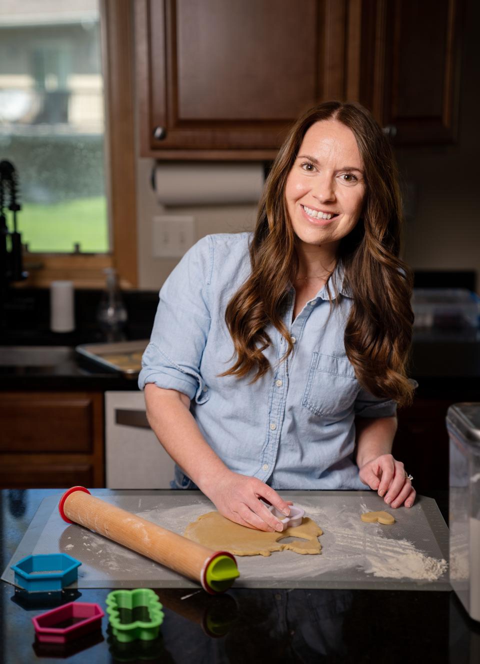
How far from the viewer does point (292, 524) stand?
1.10 metres

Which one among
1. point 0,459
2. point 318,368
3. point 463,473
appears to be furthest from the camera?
point 0,459

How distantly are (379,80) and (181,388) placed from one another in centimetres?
132

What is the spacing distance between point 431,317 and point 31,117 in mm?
1549

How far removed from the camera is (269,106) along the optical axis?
2.22m

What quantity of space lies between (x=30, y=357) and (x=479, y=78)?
1.81m

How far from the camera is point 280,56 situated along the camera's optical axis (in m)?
2.19

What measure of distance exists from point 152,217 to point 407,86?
0.96 m

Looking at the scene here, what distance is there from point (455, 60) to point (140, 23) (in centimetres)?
94

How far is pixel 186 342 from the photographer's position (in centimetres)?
138

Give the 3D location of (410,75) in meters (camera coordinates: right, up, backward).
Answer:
(0.51, 0.77, -2.29)

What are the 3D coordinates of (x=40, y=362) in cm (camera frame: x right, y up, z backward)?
(-60, -9, -228)

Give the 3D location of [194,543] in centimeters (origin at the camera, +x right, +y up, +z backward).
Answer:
(-6, -26, -95)

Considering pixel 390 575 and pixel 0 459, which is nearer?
pixel 390 575

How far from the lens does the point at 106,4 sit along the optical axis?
2.57 m

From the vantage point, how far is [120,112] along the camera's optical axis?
8.66 feet

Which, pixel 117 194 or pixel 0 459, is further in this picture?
pixel 117 194

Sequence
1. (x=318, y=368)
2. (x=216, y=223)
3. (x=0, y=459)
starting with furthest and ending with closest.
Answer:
(x=216, y=223) → (x=0, y=459) → (x=318, y=368)

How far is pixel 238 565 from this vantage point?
992 mm

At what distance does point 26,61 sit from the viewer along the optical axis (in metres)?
2.63

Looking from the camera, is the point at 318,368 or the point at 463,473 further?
the point at 318,368

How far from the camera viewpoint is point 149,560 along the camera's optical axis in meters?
1.00

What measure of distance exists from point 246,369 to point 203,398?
0.39 feet
